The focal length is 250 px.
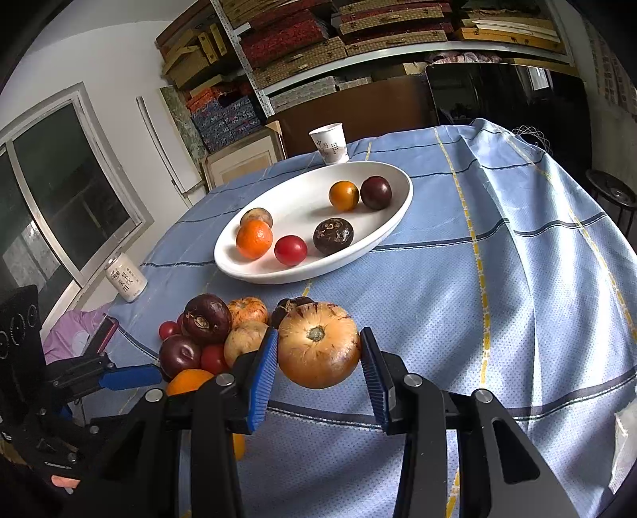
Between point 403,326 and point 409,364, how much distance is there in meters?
0.032

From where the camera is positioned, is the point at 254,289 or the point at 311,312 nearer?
the point at 311,312

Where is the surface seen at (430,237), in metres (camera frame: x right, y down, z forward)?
(0.109, -0.034, 0.225)

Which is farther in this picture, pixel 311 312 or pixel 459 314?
pixel 459 314

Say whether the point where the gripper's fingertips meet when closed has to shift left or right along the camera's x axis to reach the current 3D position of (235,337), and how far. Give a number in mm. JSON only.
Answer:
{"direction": "left", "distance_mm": 63}

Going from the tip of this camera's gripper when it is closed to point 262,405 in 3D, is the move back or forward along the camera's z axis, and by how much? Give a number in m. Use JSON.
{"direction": "back", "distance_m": 0.050}

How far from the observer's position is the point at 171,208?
1.359m

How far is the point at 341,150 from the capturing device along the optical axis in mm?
467

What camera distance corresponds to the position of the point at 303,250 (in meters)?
0.240

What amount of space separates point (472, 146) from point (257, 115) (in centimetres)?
140.2

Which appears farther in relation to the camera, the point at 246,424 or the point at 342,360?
the point at 342,360

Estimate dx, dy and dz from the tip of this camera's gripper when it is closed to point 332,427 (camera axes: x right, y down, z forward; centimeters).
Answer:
(0.6, 6.0, 0.1)

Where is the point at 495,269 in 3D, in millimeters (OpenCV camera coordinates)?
(139, -1, 158)

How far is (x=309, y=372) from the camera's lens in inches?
4.27

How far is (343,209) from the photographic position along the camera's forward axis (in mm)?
297

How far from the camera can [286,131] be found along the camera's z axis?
125.2 cm

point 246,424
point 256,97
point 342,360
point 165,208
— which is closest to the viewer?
point 246,424

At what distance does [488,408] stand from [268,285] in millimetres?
230

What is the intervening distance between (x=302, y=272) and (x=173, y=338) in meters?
0.124

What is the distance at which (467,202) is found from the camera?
0.793 feet

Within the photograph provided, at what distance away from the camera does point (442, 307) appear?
0.539 ft

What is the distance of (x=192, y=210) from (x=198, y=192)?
1.076 metres

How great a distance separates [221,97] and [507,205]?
1.808 meters

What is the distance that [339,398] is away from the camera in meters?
0.145

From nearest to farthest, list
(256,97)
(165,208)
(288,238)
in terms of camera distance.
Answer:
(288,238) < (256,97) < (165,208)

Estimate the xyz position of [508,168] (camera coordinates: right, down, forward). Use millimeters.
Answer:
(279, -153, 260)

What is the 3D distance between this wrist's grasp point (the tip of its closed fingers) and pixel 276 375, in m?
0.071
